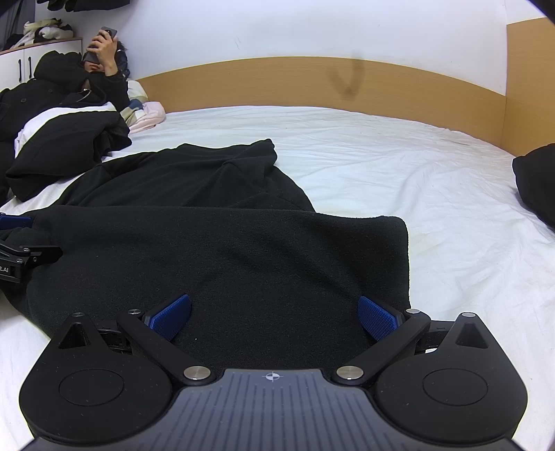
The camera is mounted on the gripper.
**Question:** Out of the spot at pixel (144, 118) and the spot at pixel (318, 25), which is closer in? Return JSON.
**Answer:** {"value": "spot at pixel (318, 25)"}

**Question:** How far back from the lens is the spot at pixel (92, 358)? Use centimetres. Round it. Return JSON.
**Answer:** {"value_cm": 5}

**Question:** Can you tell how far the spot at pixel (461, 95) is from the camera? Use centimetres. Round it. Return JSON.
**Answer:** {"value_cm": 56}

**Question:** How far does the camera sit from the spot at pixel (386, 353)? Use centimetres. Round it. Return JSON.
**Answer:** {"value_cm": 7}

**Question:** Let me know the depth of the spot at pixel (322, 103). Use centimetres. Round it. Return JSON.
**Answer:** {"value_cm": 73}

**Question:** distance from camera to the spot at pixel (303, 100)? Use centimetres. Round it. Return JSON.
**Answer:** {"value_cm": 74}

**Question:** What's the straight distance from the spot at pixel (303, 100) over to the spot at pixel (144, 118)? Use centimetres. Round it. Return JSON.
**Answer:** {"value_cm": 57}

